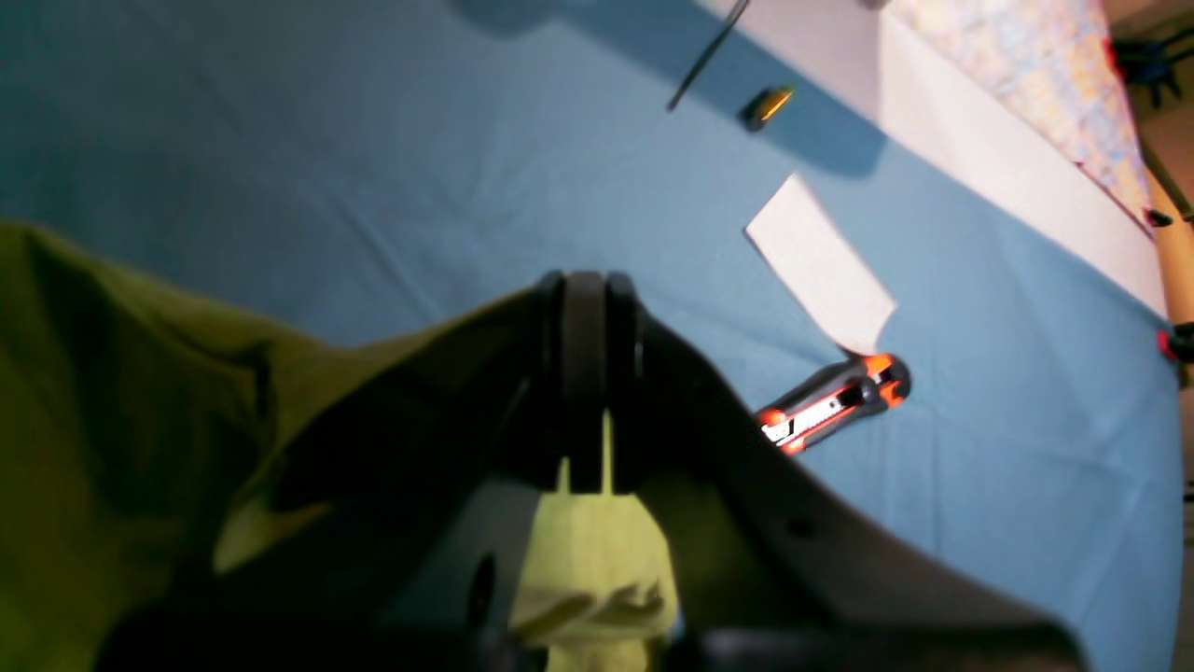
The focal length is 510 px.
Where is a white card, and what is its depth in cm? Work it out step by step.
Position in the image: (847, 301)
Edges: (769, 201), (877, 342)
Apparent span = √((877 - 769)² + (342 - 201)²) = 178 px
Actual span ≈ 13.9 cm
Distance from the camera = focal length × actual span / apparent span = 510 × 13.9 / 178 = 39.8 cm
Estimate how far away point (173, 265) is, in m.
0.20
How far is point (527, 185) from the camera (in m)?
0.29
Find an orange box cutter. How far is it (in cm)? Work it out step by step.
Position in the image: (855, 388)
Edges: (820, 369), (846, 424)
Apparent span = √((846 - 820)² + (424 - 369)²) = 61 px
Actual span ≈ 4.0 cm
Distance from the camera = focal length × actual span / apparent span = 510 × 4.0 / 61 = 33.4 cm
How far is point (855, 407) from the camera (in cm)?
34.8
